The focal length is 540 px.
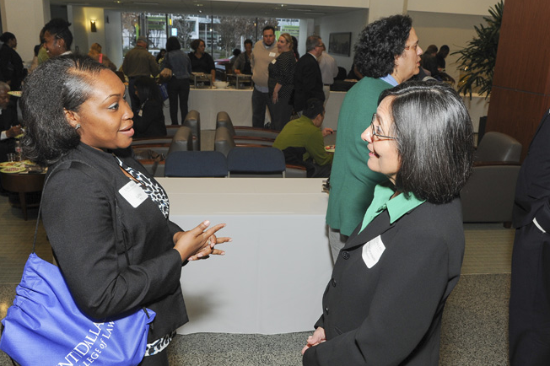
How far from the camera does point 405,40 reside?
2.22 metres

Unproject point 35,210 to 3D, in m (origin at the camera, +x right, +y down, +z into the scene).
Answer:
(-2.43, 0.28, 5.48)

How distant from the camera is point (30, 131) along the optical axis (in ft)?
4.35

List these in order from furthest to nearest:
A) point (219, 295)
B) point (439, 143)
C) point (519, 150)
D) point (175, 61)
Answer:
point (175, 61) > point (519, 150) > point (219, 295) > point (439, 143)

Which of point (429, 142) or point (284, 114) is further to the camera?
point (284, 114)

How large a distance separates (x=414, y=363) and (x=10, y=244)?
4142 millimetres

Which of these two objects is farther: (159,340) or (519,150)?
(519,150)

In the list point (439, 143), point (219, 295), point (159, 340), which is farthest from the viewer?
point (219, 295)

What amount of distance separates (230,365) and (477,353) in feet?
4.58

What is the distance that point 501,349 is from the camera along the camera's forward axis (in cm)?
303

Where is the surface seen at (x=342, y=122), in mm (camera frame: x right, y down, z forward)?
(283, -250, 2248)

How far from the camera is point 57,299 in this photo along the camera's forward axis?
51.3 inches

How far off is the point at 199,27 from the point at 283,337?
15.5 meters

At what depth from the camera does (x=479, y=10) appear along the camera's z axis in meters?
11.4

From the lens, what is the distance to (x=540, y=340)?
226cm

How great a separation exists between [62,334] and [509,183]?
15.3 feet

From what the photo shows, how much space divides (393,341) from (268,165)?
133 inches

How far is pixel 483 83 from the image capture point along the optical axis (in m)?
8.19

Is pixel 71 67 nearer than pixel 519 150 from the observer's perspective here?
Yes

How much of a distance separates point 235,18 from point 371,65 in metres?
15.4

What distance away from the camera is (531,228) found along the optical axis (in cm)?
221

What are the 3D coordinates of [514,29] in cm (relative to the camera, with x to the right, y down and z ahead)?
(213, -136, 482)

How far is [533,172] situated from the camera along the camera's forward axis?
2.23m
